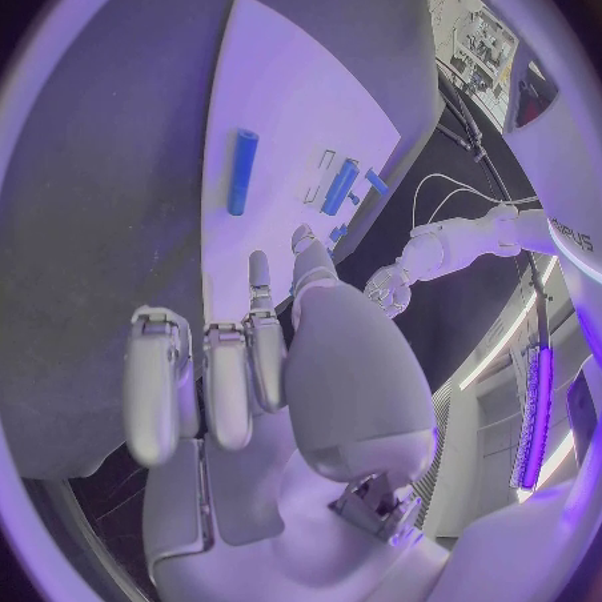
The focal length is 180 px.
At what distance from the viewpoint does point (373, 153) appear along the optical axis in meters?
0.25

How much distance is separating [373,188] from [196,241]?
16.97 inches

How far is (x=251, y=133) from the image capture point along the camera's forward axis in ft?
0.30

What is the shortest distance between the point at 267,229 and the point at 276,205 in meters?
0.03

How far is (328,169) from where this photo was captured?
0.606 feet

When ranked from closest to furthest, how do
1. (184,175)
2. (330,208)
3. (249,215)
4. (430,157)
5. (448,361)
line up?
1. (184,175)
2. (249,215)
3. (330,208)
4. (430,157)
5. (448,361)

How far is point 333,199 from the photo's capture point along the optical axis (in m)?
0.21

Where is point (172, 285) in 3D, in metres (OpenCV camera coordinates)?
(-0.117, -0.011, 0.138)

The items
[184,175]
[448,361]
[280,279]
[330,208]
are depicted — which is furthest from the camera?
[448,361]

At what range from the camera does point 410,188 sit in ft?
2.07

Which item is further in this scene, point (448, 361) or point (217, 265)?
point (448, 361)

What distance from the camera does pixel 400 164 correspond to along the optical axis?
43.5 centimetres

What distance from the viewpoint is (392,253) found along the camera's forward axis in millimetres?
787

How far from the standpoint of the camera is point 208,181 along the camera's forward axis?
10.1 cm

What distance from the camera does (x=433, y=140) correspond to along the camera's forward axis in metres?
0.50

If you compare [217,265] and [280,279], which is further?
[280,279]

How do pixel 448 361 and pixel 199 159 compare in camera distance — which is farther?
pixel 448 361

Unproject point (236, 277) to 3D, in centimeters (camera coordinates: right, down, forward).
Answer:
(-8.1, -2.4, 21.6)

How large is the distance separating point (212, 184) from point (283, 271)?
219 mm

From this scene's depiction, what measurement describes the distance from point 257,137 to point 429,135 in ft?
2.49

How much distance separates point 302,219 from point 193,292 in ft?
0.52

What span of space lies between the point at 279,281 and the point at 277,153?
22.4 cm

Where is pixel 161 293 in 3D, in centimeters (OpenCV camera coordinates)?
(-12.5, -0.6, 13.2)
